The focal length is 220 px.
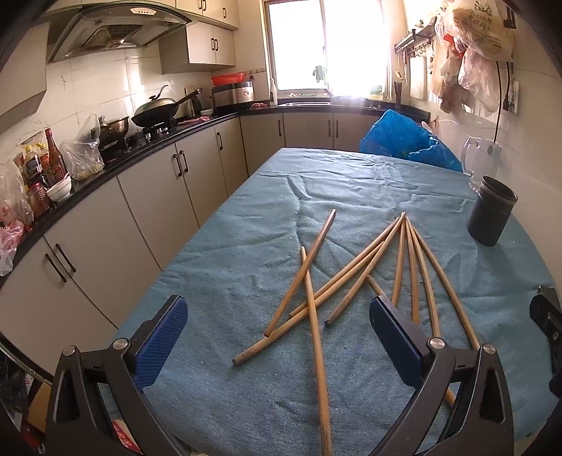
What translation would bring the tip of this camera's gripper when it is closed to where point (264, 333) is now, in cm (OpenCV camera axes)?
(-1.3, 5.8, 5.6)

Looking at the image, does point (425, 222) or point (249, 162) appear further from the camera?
point (249, 162)

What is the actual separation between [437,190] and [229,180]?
4.590ft

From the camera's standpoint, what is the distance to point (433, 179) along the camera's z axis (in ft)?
1.445

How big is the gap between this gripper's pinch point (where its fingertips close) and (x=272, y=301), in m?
0.094

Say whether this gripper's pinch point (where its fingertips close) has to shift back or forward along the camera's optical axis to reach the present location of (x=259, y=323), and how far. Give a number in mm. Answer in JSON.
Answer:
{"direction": "forward", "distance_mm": 66}

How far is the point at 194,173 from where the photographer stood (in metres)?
1.155

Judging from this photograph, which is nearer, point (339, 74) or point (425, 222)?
point (425, 222)

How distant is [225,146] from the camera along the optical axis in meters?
1.418

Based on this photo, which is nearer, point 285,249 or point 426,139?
point 285,249

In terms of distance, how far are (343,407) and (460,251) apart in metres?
0.281

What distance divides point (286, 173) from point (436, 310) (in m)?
0.410

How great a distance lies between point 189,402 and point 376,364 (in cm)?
16.5

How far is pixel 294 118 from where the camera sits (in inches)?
55.35

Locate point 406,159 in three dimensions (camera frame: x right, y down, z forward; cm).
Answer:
(42.8, -25.3, 59.7)

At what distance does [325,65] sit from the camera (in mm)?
1539

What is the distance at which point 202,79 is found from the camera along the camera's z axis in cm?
163.6

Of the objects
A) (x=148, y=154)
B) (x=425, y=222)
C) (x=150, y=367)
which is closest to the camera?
(x=150, y=367)

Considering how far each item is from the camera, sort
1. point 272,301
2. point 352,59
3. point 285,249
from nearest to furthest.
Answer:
point 272,301 → point 285,249 → point 352,59

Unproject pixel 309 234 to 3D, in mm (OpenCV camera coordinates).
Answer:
(44, 0, 302)

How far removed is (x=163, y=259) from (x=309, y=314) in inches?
40.23

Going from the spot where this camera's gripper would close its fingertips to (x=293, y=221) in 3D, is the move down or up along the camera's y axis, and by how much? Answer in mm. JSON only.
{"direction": "up", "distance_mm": 55}

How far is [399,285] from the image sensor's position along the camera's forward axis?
212 mm

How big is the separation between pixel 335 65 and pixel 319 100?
16.90 inches

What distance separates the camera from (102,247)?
0.631 m

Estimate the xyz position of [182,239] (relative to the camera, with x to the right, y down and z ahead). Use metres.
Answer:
(-0.547, 0.030, 1.133)

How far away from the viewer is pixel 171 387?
0.456 feet
